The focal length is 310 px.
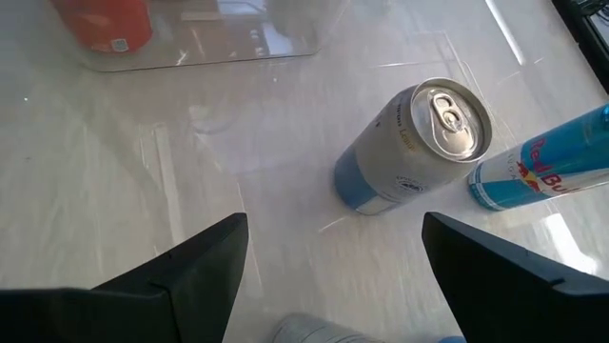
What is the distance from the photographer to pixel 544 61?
1.386ft

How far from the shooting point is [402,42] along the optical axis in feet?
1.193

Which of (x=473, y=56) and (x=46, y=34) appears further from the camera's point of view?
(x=473, y=56)

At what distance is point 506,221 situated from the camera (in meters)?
0.313

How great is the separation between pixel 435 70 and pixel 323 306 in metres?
0.291

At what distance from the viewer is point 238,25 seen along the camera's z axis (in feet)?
1.026

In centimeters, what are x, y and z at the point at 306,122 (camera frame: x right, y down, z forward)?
(-0.2, -4.7, 29.4)

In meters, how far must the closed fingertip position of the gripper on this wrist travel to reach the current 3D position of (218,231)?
0.042

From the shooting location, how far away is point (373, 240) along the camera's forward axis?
270 mm

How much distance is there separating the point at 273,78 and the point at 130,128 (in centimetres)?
13.4

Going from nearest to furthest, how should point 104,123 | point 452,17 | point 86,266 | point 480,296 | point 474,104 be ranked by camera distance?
point 480,296, point 474,104, point 86,266, point 104,123, point 452,17

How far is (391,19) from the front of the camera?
0.373 m

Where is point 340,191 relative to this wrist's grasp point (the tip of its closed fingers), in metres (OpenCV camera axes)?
(0.016, -0.001, 0.157)

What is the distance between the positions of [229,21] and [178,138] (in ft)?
0.456

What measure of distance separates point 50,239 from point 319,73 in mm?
263

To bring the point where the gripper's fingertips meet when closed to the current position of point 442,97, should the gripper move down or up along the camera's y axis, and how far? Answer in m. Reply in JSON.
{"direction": "up", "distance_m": 0.062}

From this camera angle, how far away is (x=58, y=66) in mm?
254

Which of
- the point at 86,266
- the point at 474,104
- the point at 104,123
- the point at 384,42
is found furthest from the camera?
the point at 384,42

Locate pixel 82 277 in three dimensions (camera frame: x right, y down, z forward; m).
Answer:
(-0.156, 0.072, 0.209)

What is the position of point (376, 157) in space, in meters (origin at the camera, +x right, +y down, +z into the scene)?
(0.043, -0.009, 0.198)

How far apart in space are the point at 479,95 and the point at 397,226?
0.206m

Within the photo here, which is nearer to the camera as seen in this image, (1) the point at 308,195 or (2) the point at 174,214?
(2) the point at 174,214

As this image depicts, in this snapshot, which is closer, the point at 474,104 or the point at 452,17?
the point at 474,104

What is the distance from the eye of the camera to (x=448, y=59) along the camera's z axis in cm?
37.4

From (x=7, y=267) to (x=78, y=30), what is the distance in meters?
0.172

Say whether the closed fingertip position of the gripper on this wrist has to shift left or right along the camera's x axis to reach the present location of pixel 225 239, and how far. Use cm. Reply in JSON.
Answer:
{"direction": "left", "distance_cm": 3.3}

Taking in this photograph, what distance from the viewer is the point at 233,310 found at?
225 millimetres
